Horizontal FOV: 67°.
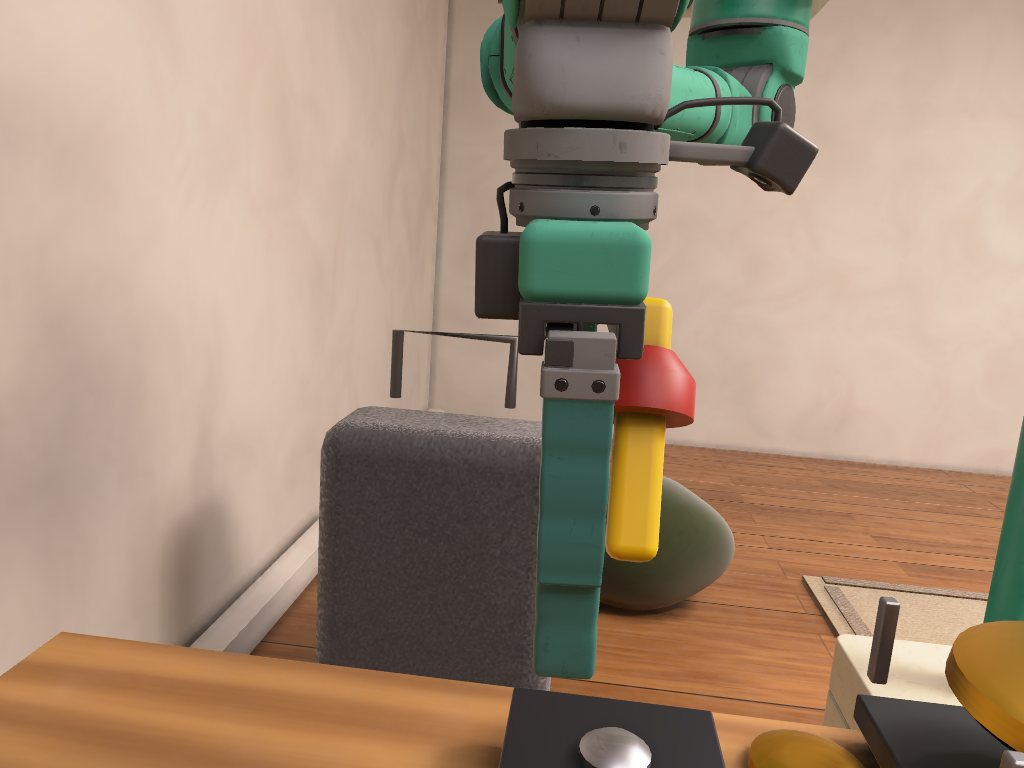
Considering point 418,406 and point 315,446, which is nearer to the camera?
point 315,446

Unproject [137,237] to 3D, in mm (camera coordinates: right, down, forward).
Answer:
(-712, -279, 1483)

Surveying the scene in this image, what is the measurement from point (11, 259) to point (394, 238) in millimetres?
2254

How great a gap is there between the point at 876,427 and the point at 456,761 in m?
4.214

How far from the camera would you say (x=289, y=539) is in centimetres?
242.4

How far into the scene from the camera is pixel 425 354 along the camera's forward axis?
4.224 m

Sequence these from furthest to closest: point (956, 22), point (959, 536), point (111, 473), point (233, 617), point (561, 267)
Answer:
point (956, 22) → point (959, 536) → point (233, 617) → point (111, 473) → point (561, 267)

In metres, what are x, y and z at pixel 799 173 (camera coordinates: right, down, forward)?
(0.122, -0.089, 0.331)

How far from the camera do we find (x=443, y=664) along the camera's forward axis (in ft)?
5.163

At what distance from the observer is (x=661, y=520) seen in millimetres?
2162

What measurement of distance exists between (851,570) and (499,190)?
109.28 inches

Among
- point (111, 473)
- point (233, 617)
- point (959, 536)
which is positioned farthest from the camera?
point (959, 536)

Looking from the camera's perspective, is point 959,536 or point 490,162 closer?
point 959,536

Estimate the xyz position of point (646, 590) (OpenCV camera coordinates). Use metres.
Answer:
(0.379, 0.582, 2.198)

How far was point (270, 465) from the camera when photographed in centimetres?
222.3

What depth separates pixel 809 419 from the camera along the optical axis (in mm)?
4209

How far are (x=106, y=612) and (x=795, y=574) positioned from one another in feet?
6.929

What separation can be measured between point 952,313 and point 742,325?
3.474ft

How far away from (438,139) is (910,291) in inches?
101.38

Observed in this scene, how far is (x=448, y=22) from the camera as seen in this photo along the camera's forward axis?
13.274 ft

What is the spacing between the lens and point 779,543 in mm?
2940

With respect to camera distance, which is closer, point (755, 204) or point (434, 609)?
point (434, 609)

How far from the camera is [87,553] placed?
141.4 cm
